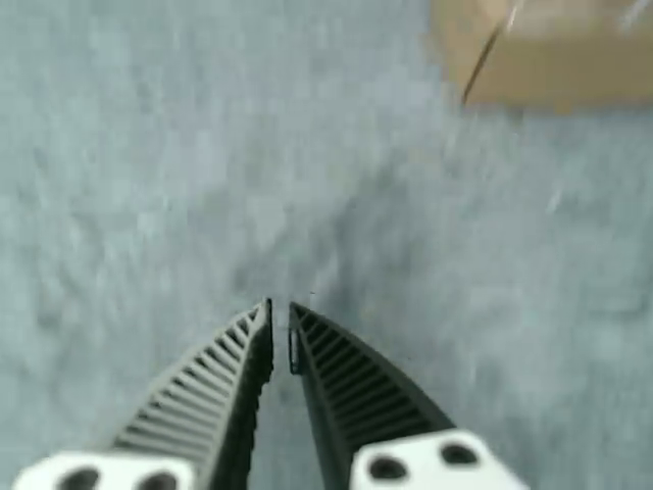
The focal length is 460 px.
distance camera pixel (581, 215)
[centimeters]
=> 17.5 centimeters
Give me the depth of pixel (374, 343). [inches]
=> 6.1 inches
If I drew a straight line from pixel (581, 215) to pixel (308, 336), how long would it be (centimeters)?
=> 12.4 centimeters
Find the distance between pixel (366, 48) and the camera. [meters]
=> 0.210 meters
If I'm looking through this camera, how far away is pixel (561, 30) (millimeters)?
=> 189 millimeters
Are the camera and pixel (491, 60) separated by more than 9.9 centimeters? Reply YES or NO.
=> YES
